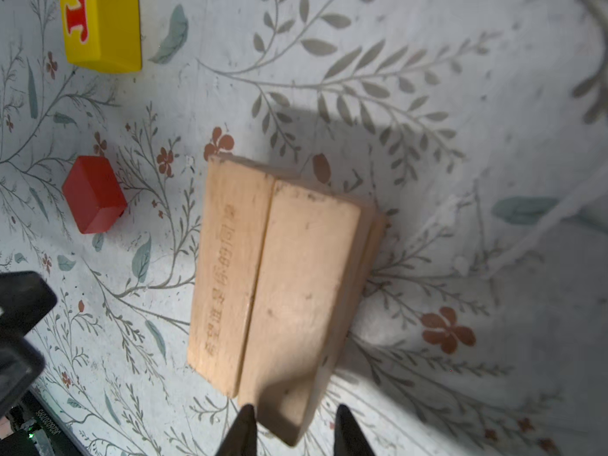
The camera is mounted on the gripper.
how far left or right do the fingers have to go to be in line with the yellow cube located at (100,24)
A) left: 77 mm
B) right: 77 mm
A)

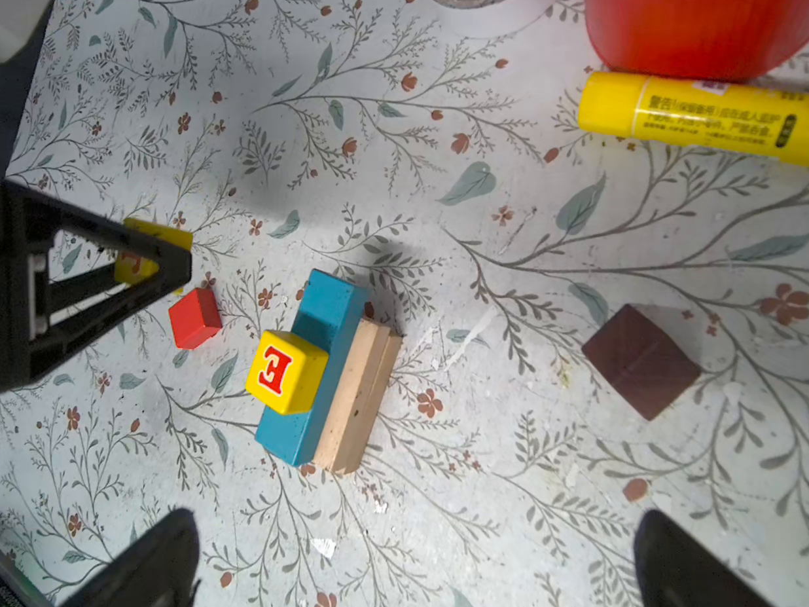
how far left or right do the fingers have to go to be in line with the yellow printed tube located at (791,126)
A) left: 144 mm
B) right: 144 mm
B)

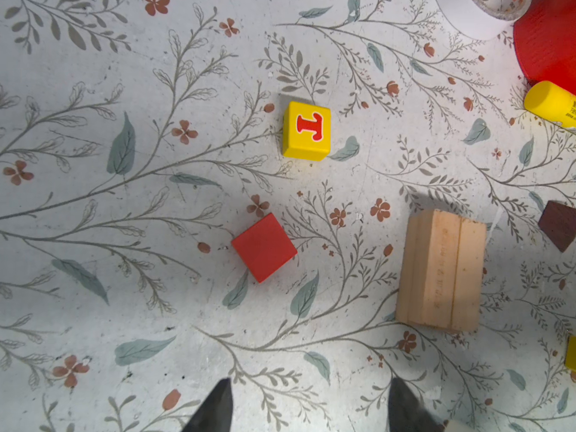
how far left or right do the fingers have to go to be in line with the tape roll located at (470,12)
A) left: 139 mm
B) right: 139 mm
B)

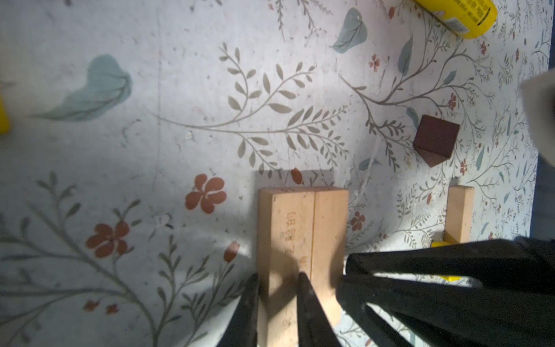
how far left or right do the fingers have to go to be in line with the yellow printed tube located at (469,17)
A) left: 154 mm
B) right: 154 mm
B)

